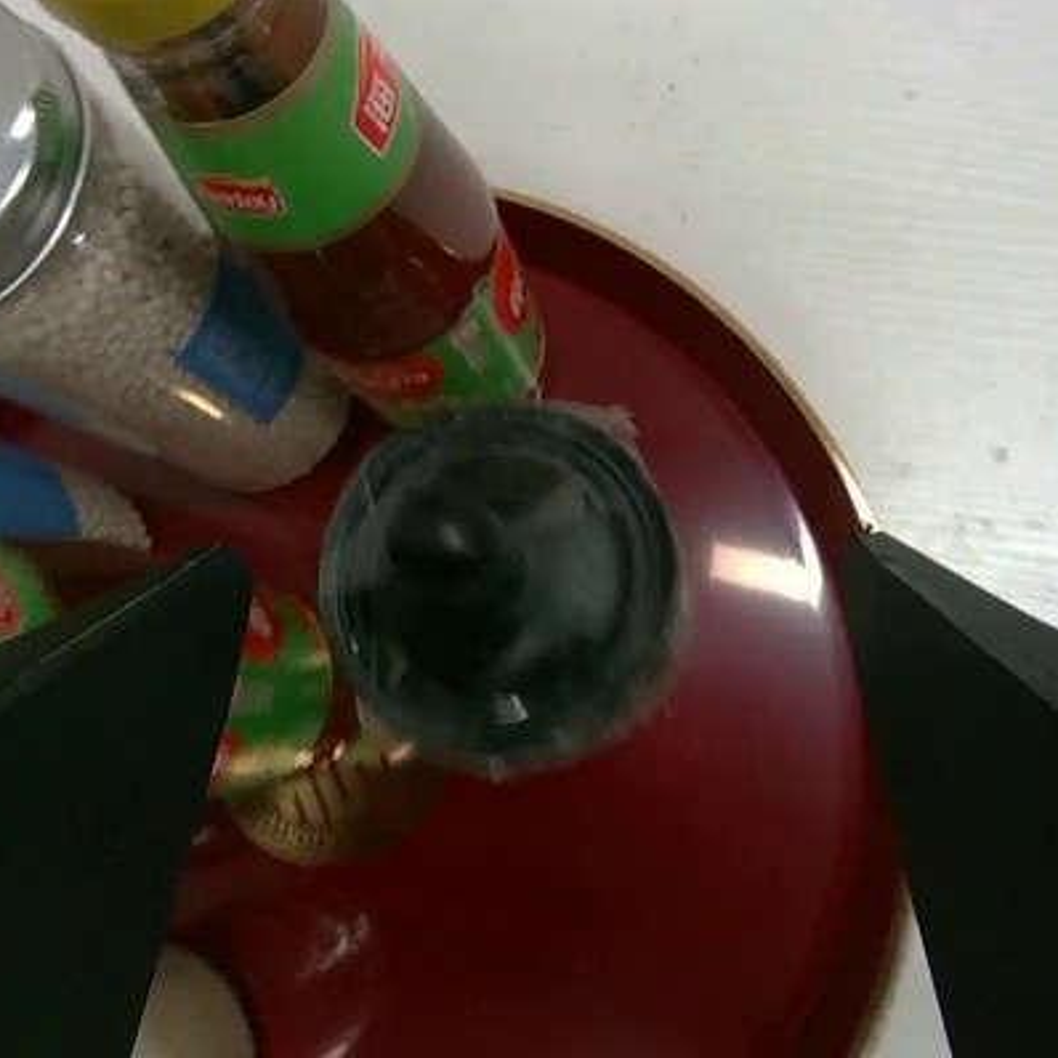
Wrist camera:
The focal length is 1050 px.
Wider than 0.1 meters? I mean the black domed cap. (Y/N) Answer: N
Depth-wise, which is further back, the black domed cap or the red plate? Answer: the red plate
